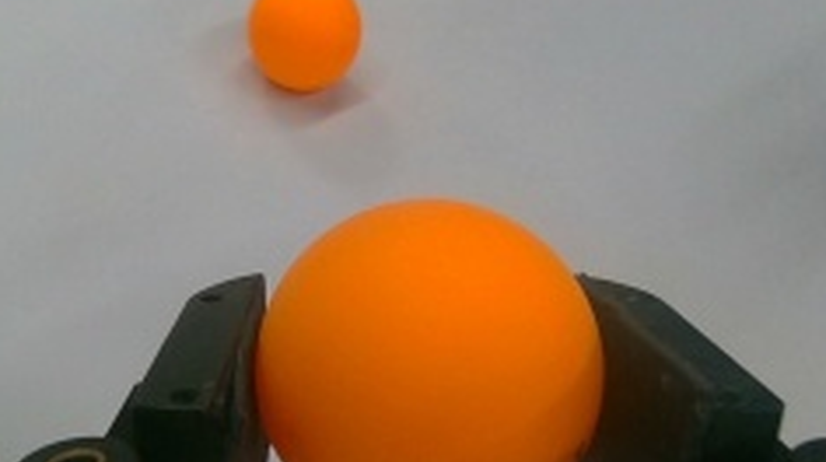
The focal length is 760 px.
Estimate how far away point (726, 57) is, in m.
0.33
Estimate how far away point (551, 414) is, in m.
0.08
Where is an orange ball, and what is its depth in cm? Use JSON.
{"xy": [306, 12], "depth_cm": 25.2}
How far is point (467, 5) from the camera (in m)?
0.32
